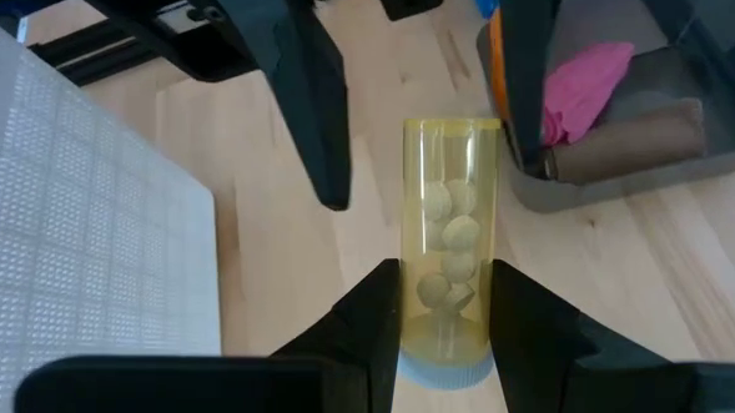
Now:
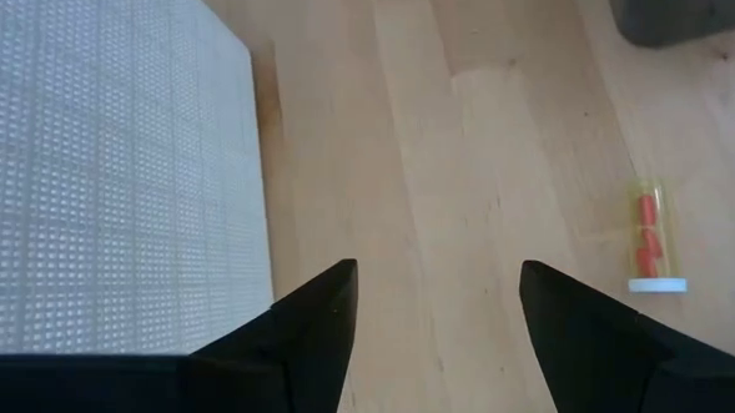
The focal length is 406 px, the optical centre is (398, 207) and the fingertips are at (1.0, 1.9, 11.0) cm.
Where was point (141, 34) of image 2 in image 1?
[121, 209]
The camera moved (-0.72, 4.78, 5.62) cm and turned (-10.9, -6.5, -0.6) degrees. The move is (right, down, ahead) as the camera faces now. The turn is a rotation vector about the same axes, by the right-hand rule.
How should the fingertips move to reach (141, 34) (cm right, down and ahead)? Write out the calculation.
In image 1: (121, 209)
Lens distortion: small
Without the rotation = (121, 209) rotated by (10.9, 6.5, 0.6) degrees = (180, 131)
Shift in y = 131 - 34 = 97 px
Pixels from centre = 131 - 207 = -76 px
Depth = (focal length * move down - pixels from centre * move ahead) / shift = (406 * 4.78 - (-76) * 5.62) / 97 = (1940.68 - (-427.12)) / 97 = 2367.8 / 97 = 24.4 cm
Right of the camera ~ -15.7 cm
Down from the camera ~ -10.6 cm
Offset = (right, down, depth) - fingertips = (-15.7, -10.6, 24.4) - (1.0, 1.9, 11.0) = (-16.7, -12.5, 13.4) cm
Between the fingers? no
